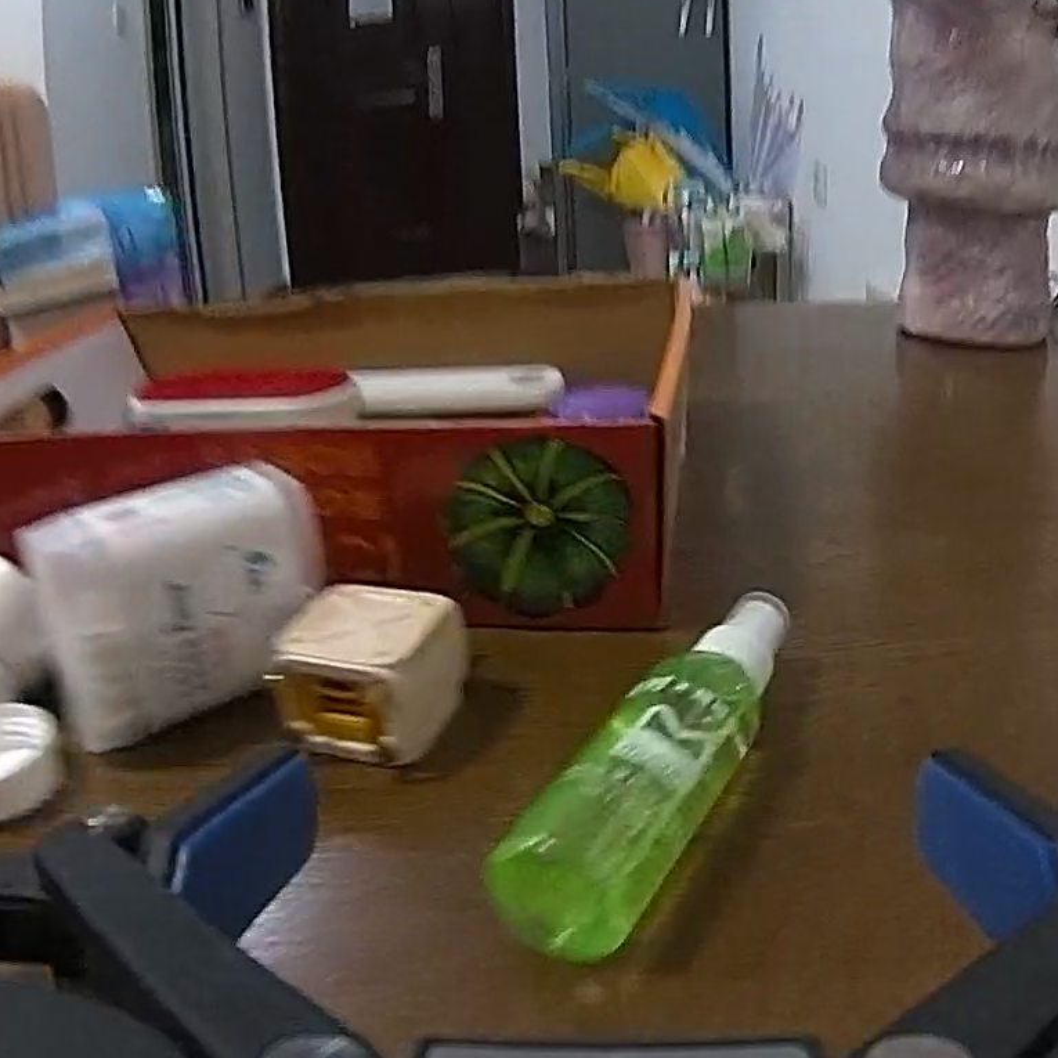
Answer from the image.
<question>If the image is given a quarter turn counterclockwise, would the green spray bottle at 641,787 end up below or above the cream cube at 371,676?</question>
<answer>above</answer>
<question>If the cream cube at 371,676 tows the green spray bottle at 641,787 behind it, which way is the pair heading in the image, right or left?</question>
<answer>left</answer>
